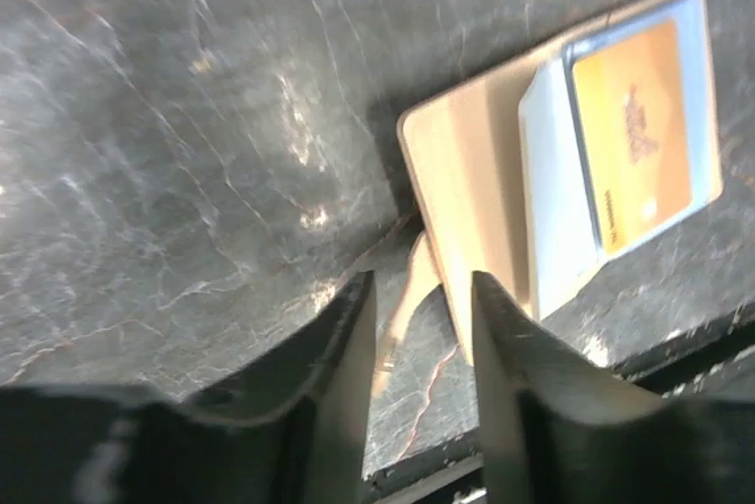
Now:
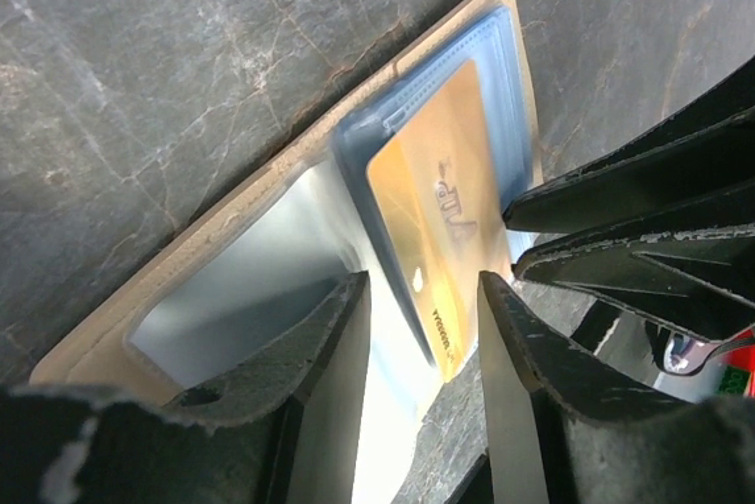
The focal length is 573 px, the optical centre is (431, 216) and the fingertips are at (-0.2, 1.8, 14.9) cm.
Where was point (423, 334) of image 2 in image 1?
[595, 207]
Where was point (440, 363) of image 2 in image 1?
[605, 238]
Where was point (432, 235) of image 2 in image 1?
[614, 137]
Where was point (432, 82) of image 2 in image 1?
[634, 35]
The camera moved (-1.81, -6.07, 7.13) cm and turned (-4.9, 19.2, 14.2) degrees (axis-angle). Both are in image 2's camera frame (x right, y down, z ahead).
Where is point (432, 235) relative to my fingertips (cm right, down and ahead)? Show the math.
Match in image 1: (614, 137)
Lens distortion: small
With the camera's turn undone = (614, 137) rotated by (4.9, -19.2, -14.2) degrees = (389, 73)
Parallax in y = 73 − 235 = -162 px
Pixels from centre = 73 − 216 = -143 px
Depth = (focal length × move down − pixels from centre × move ahead) ÷ parallax = (573 × (-6.07) − (-143) × 7.13) ÷ (-162) = (-3478.11 − (-1019.59)) ÷ (-162) = -2458.52 ÷ (-162) = 15.2 cm
Right of the camera = (x − centre x) × depth ÷ focal length = (432 − 431) × 15.2 ÷ 573 = 0.0 cm
Down from the camera = (y − centre y) × depth ÷ focal length = (235 − 216) × 15.2 ÷ 573 = 0.5 cm
From the fingertips = (right, down, depth) − fingertips = (0.0, 0.5, 15.2) − (-0.2, 1.8, 14.9) = (0.2, -1.3, 0.3) cm
Between the fingers? maybe
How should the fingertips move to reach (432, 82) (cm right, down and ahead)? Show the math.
Match in image 1: (634, 35)
Lens distortion: small
With the camera's turn undone = (634, 35) rotated by (4.9, -19.2, -14.2) degrees = (384, -31)
Parallax in y = -31 − 82 = -113 px
Pixels from centre = -31 − 216 = -247 px
Depth = (focal length × move down − pixels from centre × move ahead) ÷ parallax = (573 × (-6.07) − (-247) × 7.13) ÷ (-113) = (-3478.11 − (-1761.11)) ÷ (-113) = -1717 ÷ (-113) = 15.2 cm
Right of the camera = (x − centre x) × depth ÷ focal length = (432 − 431) × 15.2 ÷ 573 = 0.0 cm
Down from the camera = (y − centre y) × depth ÷ focal length = (82 − 216) × 15.2 ÷ 573 = -3.6 cm
From the fingertips = (right, down, depth) − fingertips = (0.0, -3.6, 15.2) − (-0.2, 1.8, 14.9) = (0.2, -5.4, 0.3) cm
Between the fingers? no
